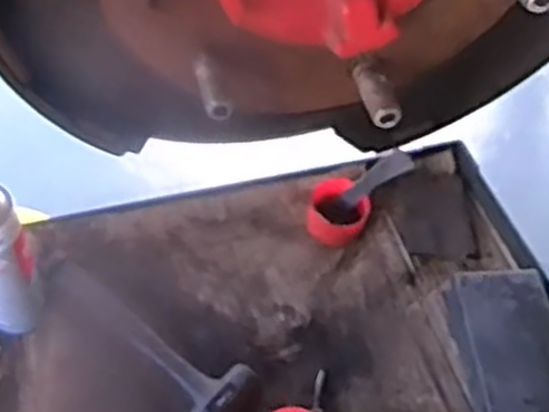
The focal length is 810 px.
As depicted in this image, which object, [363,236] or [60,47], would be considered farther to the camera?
[363,236]

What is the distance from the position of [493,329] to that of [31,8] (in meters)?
0.646

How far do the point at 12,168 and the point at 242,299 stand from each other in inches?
62.77

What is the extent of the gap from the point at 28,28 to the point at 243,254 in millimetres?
651

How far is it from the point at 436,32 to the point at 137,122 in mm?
137

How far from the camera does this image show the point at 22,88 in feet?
1.135

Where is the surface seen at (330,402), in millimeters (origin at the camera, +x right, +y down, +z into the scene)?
(51, 193, 860)

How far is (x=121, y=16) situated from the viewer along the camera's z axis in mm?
308

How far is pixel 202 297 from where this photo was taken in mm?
931

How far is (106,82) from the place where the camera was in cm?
36.2

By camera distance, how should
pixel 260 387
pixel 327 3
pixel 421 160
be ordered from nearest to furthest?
pixel 327 3 → pixel 260 387 → pixel 421 160

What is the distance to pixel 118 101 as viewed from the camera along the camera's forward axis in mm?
370

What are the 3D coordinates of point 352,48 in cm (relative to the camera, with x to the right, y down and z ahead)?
(3.0, -6.2, 32.8)

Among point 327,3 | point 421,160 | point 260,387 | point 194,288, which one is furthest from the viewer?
point 421,160

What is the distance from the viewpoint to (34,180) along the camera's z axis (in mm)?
2342

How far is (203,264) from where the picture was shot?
3.127ft

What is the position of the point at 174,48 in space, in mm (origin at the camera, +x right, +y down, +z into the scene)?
(-40, -63, 323)

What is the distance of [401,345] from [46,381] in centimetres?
38.3

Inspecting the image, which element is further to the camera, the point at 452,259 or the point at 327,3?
the point at 452,259

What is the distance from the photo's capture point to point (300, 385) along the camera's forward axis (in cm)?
88.0

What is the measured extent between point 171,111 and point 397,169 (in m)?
0.600

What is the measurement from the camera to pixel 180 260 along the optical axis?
95.3 cm

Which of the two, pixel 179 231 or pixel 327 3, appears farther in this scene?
pixel 179 231
